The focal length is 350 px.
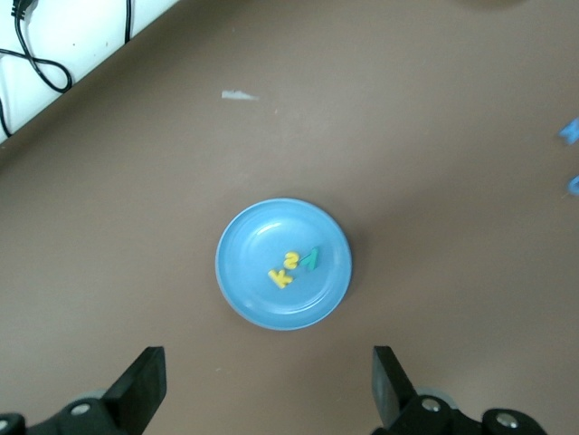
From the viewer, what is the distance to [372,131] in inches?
19.55

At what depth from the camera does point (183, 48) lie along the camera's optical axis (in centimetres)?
49.6

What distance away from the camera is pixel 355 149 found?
1.647 feet

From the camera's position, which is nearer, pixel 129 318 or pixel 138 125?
pixel 138 125

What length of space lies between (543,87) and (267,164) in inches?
15.48

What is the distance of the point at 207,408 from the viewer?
0.58 metres

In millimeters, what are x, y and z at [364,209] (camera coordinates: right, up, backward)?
(105, 17, -514)

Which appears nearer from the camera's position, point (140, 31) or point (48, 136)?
point (140, 31)

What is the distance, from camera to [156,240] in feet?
1.78

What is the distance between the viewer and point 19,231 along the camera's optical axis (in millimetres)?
554

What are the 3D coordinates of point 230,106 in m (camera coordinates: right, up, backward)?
(-0.089, 0.165, -0.504)

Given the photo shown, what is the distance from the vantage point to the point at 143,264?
549mm

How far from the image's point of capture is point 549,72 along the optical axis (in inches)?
18.50

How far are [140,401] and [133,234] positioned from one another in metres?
0.46

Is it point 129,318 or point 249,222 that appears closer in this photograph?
point 249,222

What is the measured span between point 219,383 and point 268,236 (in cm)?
26.2

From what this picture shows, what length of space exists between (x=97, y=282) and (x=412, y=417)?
0.58 meters

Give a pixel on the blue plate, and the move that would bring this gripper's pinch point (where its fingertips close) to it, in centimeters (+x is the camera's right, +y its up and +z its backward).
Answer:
(261, 231), offset (-3.5, 4.7, -35.8)
